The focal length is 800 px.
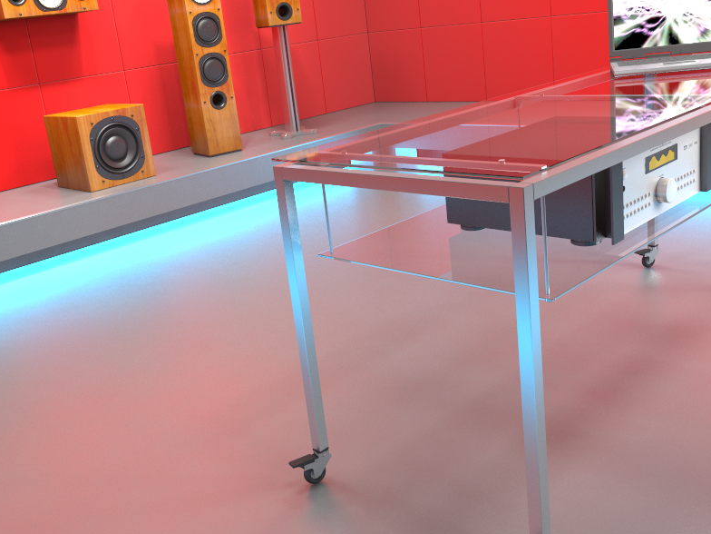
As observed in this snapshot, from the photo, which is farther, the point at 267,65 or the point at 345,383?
the point at 267,65

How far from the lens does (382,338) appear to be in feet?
7.83

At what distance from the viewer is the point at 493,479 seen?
1.65m

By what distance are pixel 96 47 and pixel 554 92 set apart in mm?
3127

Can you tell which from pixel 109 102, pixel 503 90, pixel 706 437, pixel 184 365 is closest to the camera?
pixel 706 437

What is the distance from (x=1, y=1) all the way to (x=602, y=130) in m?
3.28

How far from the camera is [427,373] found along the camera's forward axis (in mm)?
2131

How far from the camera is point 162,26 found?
4.58 meters

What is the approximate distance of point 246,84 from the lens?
506cm

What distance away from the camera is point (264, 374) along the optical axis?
224 cm

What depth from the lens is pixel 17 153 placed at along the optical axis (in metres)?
4.09

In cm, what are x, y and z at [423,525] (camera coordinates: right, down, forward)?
(13, 48, 153)

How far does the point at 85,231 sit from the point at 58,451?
1.81 meters

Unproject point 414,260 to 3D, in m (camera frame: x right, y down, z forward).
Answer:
(0.11, -0.01, 1.50)

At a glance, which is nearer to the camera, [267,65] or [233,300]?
[233,300]

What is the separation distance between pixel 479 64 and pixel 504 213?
3.86 meters

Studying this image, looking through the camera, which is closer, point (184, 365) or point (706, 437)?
point (706, 437)

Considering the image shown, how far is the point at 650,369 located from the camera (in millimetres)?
2023

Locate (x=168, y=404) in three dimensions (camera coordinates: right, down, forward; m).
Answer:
(-0.49, 0.36, 2.12)

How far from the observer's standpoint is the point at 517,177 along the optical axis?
1.13 m

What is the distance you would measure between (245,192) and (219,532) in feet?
9.94

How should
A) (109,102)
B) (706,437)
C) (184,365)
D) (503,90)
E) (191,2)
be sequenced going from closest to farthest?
(706,437) → (184,365) → (191,2) → (109,102) → (503,90)

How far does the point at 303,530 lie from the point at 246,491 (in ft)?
0.65
